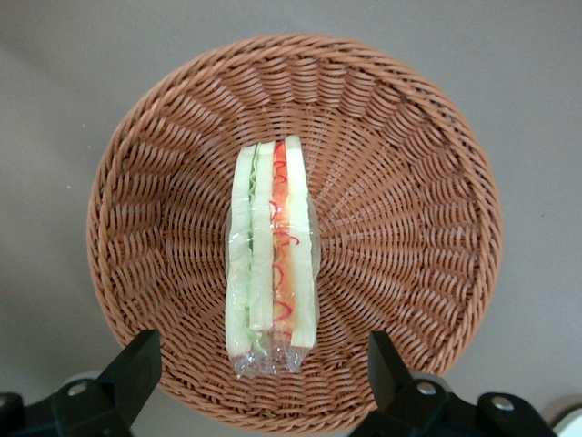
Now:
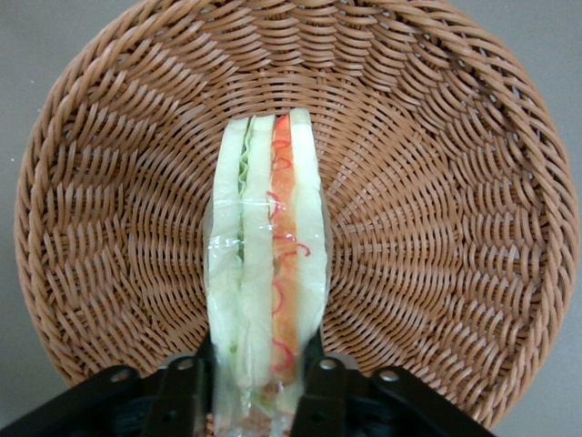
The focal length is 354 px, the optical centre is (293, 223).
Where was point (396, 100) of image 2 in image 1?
[366, 123]
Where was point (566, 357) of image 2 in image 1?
[514, 311]
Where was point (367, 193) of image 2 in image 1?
[349, 195]
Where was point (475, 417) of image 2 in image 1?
[440, 355]
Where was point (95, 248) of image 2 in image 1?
[142, 251]
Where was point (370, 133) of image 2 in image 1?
[348, 149]
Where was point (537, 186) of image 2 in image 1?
[469, 182]
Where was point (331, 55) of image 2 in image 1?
[315, 93]
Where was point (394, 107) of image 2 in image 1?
[365, 129]
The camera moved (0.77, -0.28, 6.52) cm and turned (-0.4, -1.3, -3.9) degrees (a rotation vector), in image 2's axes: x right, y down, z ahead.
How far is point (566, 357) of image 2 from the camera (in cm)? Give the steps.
Match in image 1: (514, 311)
Lens distortion: small
Corrected for the turn = (514, 311) rotated by (0.4, 1.3, 3.9) degrees = (518, 325)
Parallax in x = 518 - 566 = -48 px
Pixels from centre = 518 - 293 = 225 px
Depth = (focal length · move right - pixels from centre · move ahead) / parallax = (354 · 0.77 - 225 · 6.52) / (-48) = (272.58 - 1467) / (-48) = -1194.42 / (-48) = 24.9 cm
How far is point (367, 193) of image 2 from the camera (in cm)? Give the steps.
Match in image 1: (349, 195)
Lens distortion: small
Corrected for the turn = (349, 195) rotated by (0.4, 1.3, 3.9) degrees = (359, 197)
Parallax in x = 359 - 367 = -8 px, too small to triangulate
Depth by eye ≈ 21.9 cm
